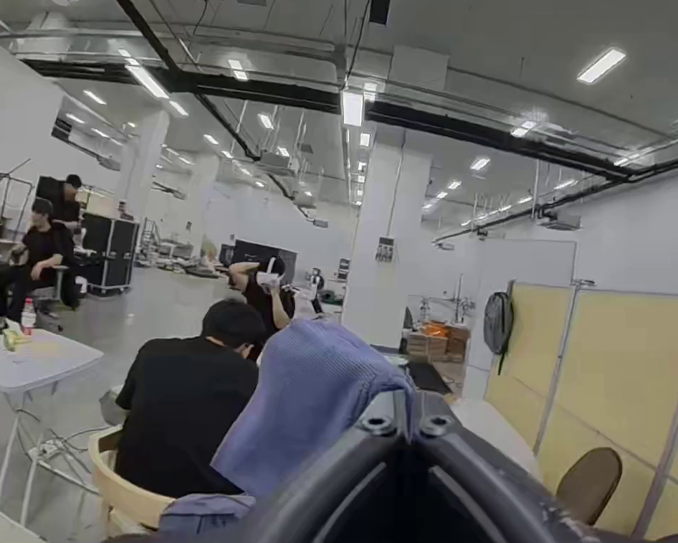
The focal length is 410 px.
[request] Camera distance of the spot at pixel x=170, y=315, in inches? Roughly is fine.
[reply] 234 in
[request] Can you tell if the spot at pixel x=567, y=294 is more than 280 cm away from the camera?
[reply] no
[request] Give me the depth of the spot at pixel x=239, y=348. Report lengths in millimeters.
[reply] 1248 mm
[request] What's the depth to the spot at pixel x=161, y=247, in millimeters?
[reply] 7434 mm
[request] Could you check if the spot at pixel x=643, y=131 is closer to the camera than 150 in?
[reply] no
